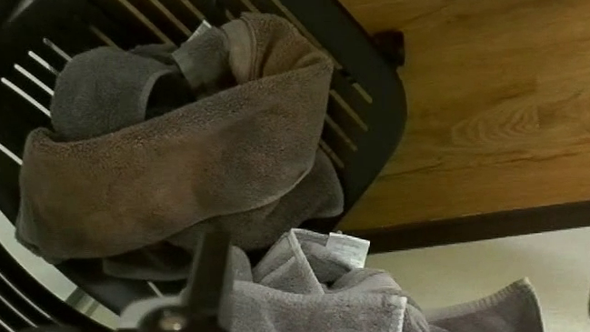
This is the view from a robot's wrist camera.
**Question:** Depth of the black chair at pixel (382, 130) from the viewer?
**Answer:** 79.0 centimeters

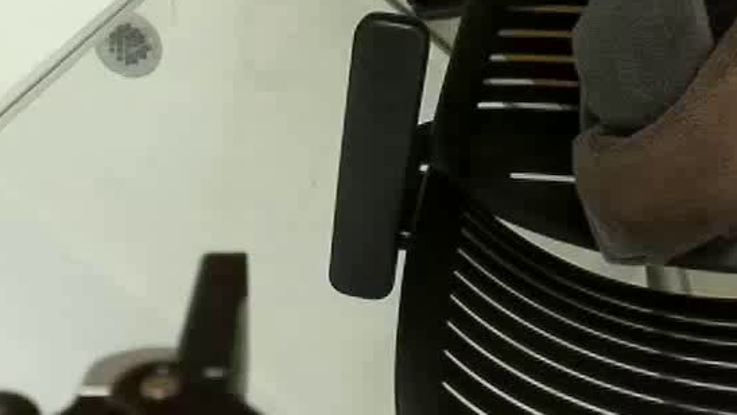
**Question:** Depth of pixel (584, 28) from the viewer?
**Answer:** 84.4 centimeters

